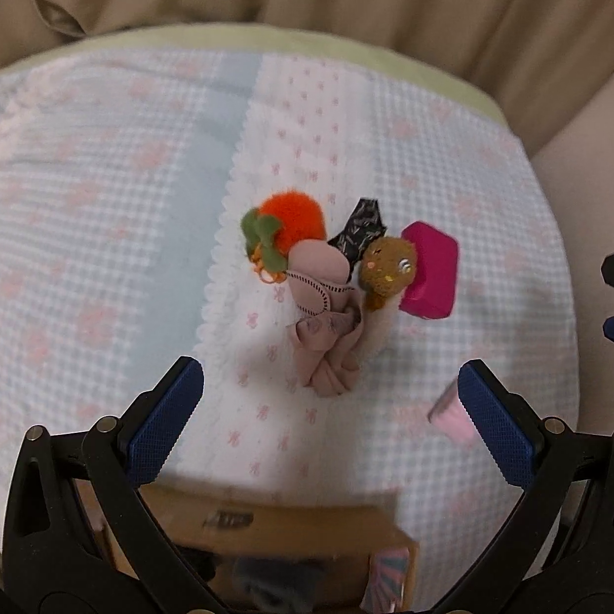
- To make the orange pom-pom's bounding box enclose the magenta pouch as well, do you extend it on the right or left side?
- right
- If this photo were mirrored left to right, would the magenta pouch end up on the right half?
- no
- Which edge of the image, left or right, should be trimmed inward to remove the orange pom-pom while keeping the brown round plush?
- left
